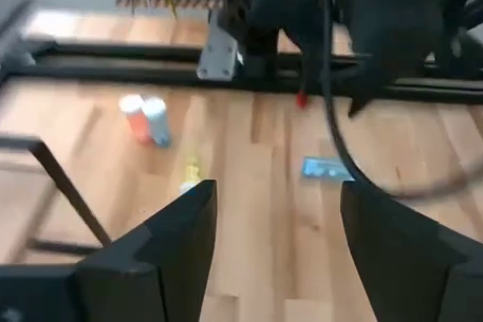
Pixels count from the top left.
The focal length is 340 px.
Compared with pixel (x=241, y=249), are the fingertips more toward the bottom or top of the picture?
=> top
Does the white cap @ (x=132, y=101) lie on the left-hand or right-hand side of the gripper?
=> left
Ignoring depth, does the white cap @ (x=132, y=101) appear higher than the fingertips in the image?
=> yes
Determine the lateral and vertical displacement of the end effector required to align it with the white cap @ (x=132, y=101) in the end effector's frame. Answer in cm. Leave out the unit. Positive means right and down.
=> [-14.5, 4.3]
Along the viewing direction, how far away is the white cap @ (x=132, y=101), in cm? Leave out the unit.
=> 39.4
